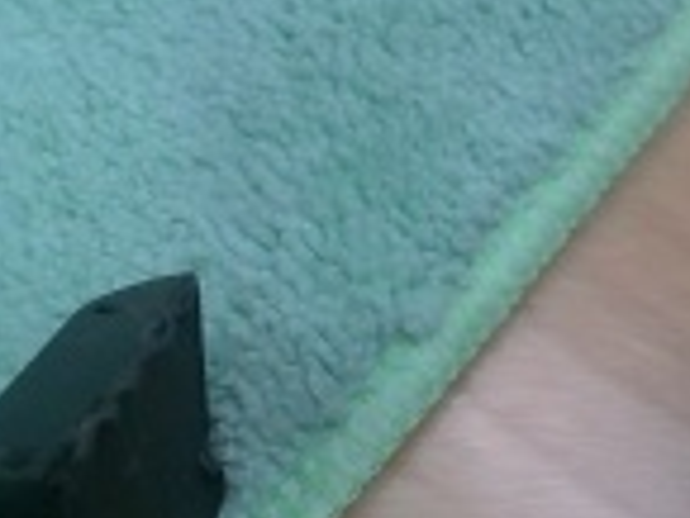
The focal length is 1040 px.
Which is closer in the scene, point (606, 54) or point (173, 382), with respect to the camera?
point (173, 382)

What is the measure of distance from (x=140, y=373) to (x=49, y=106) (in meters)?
0.044

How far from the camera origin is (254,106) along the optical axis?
0.109 m

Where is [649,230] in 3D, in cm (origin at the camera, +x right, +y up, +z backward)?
(3.6, 0.3, -11.8)

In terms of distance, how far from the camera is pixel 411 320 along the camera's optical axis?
0.098m

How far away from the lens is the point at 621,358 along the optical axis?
0.112 metres

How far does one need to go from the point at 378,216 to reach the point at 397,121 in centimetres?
1.1

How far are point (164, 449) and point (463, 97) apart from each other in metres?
0.050

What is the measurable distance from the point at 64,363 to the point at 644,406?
62 millimetres

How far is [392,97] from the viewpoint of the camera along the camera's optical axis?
0.357 ft

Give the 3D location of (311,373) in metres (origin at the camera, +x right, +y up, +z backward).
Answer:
(-0.003, -0.011, -0.096)

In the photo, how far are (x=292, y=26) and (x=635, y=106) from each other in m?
0.039

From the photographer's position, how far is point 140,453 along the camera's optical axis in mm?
76

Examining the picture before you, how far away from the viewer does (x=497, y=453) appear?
10.8cm

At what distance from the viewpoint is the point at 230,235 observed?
4.03 inches

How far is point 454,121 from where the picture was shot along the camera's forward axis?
107mm

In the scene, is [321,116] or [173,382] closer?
[173,382]

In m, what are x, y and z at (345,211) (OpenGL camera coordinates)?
(0.000, 0.005, -0.103)

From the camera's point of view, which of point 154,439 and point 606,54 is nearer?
point 154,439

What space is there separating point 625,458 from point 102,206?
60mm

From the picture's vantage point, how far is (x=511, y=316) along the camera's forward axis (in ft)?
0.347
